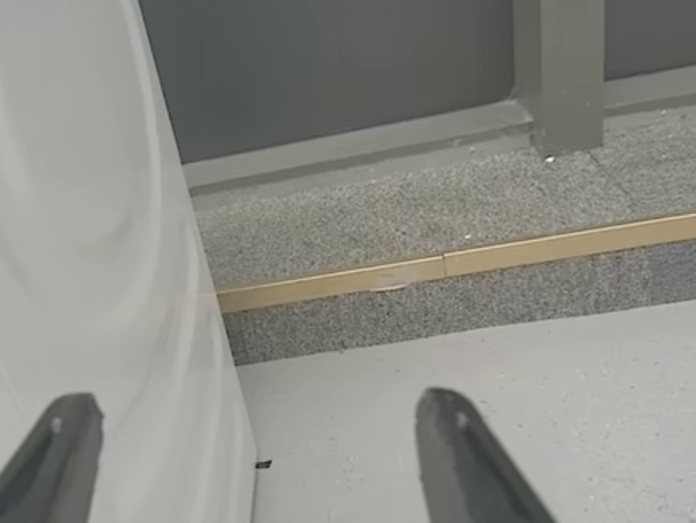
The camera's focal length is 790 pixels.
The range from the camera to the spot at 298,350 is 107 centimeters.
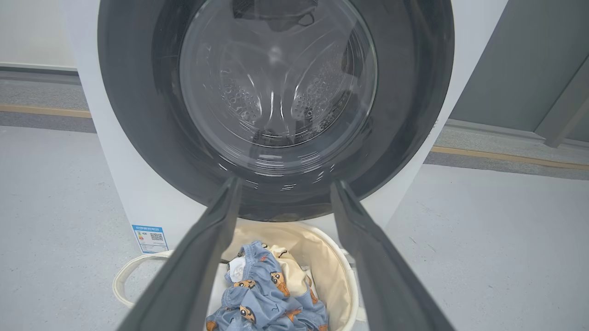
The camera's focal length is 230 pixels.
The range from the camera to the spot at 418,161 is 46 centimeters.
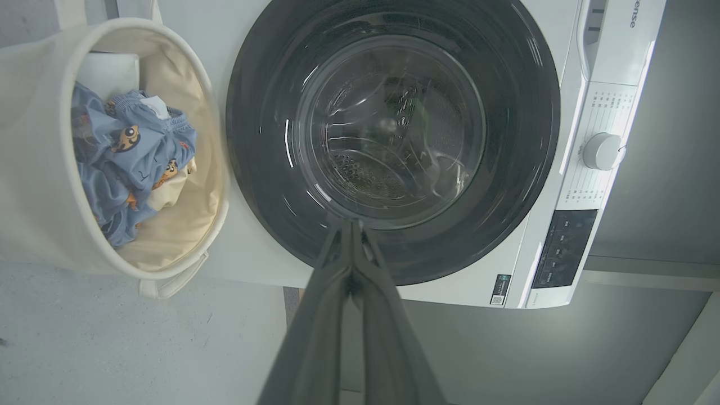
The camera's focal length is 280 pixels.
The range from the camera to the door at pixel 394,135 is 48 centimeters.
